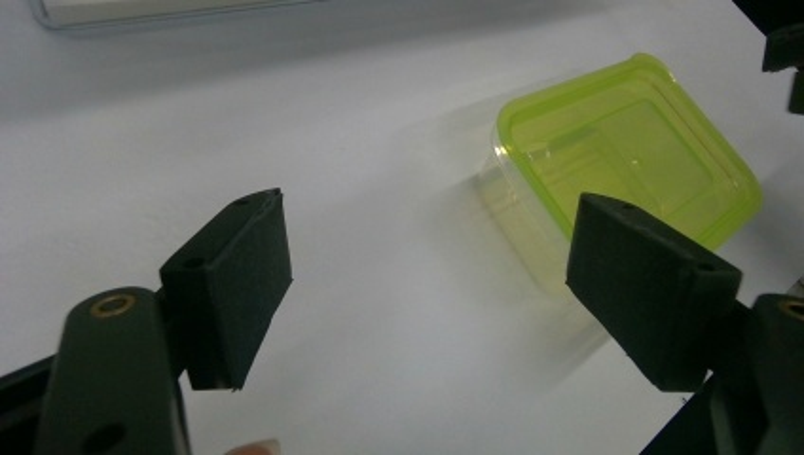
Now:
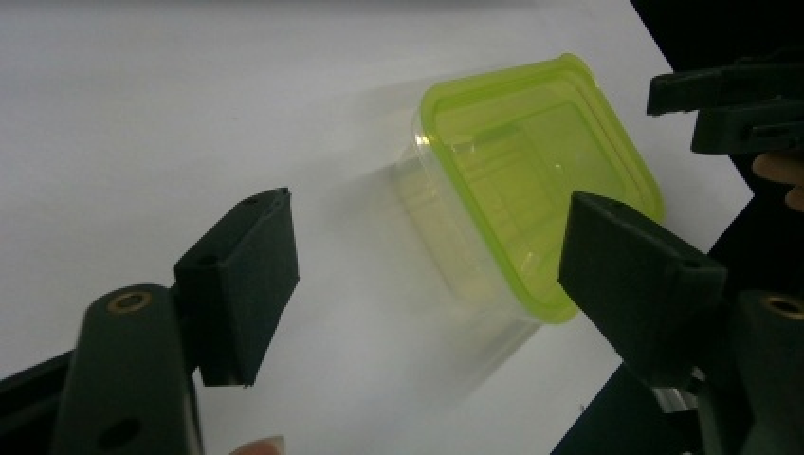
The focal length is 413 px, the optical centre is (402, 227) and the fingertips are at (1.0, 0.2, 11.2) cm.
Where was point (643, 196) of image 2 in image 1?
[737, 186]
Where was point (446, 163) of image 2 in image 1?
[524, 170]
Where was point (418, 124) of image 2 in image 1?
[496, 137]
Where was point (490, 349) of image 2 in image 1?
[577, 341]
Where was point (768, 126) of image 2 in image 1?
out of view
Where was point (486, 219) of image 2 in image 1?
[566, 217]
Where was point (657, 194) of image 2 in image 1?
[753, 183]
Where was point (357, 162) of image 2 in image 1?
[443, 175]
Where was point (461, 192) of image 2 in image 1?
[541, 195]
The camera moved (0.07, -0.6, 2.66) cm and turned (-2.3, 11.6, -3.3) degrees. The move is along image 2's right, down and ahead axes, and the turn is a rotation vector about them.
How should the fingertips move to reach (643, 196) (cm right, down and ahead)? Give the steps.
Same point in image 1: (737, 186)
Lens distortion: small
Corrected for the turn = (737, 186) rotated by (2.3, -11.6, 3.3) degrees = (619, 190)
Disparity in x = 619 - 643 = -24 px
Pixels from centre = 619 - 402 = 217 px
Depth = (focal length · move right - pixels from centre · move ahead) / disparity = (413 · 0.07 - 217 · 2.66) / (-24) = (28.91 - 577.22) / (-24) = -548.31 / (-24) = 22.8 cm
Right of the camera ≈ 13.5 cm
Down from the camera ≈ -1.8 cm
From the fingertips = (right, down, depth) - fingertips = (13.5, -1.8, 22.8) - (1.0, 0.2, 11.2) = (12.5, -2.0, 11.6) cm
Between the fingers? no
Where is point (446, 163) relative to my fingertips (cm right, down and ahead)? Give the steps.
Same point in image 1: (524, 170)
Lens distortion: small
Corrected for the turn = (524, 170) rotated by (2.3, -11.6, 3.3) degrees = (441, 160)
Disparity in x = 441 - 446 = -5 px, too small to triangulate
Depth by eye ≈ 16.1 cm
Right of the camera = (x - centre x) · depth / focal length = (446 - 402) · 16.1 / 413 = 1.7 cm
Down from the camera = (y - centre y) · depth / focal length = (163 - 227) · 16.1 / 413 = -2.5 cm
From the fingertips = (right, down, depth) - fingertips = (1.7, -2.5, 16.1) - (1.0, 0.2, 11.2) = (0.7, -2.7, 4.9) cm
Between the fingers? no
